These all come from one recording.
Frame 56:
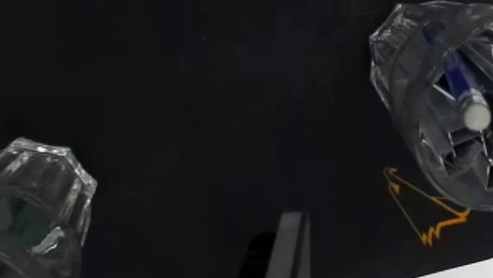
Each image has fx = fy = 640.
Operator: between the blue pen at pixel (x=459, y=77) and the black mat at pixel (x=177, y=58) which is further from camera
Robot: the black mat
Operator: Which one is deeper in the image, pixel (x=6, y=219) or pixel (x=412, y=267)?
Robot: pixel (x=412, y=267)
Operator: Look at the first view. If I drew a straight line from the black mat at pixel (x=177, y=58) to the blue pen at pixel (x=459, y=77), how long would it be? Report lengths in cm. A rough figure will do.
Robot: about 16 cm
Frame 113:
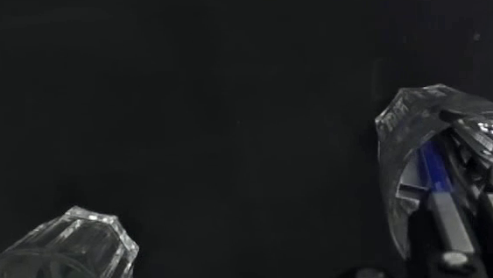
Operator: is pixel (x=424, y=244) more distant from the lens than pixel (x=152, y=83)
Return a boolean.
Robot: false
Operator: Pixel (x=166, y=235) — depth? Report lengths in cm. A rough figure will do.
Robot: about 40 cm
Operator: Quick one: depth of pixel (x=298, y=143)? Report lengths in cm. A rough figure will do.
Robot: about 38 cm
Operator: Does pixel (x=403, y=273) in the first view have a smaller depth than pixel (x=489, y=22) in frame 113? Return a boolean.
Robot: false
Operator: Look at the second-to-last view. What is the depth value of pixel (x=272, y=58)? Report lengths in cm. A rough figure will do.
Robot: about 35 cm
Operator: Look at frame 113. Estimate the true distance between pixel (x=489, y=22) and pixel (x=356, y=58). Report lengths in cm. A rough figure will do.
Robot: about 8 cm
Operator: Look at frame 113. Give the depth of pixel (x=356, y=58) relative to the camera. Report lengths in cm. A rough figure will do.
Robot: about 36 cm
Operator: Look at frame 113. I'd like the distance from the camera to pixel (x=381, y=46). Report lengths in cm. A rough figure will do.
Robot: about 36 cm
